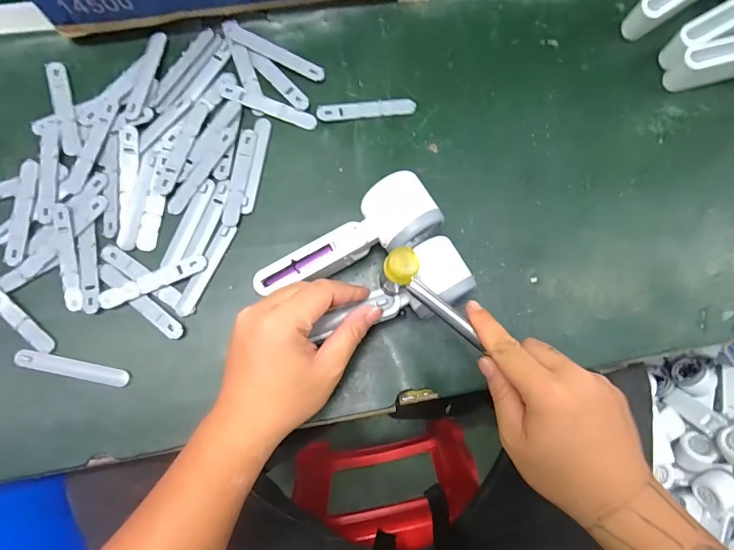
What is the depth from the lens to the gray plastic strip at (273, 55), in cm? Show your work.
Edges: (222, 24), (324, 79)
Real size across the view ~ 11.4 cm
Apparent size = sqrt((324 - 222)**2 + (79 - 24)**2) = 116 px
Focal length ~ 420 px
Distance = focal length * real size / apparent size = 420 * 11.4 / 116 = 41.3 cm
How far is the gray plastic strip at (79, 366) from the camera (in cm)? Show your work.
Edges: (14, 356), (129, 381)
Real size across the view ~ 10.2 cm
Apparent size = sqrt((129 - 14)**2 + (381 - 356)**2) = 118 px
Distance = focal length * real size / apparent size = 420 * 10.2 / 118 = 36.3 cm
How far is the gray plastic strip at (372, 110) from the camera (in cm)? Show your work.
Edges: (315, 115), (416, 106)
Real size across the view ~ 10.0 cm
Apparent size = sqrt((416 - 315)**2 + (115 - 106)**2) = 101 px
Distance = focal length * real size / apparent size = 420 * 10.0 / 101 = 41.6 cm
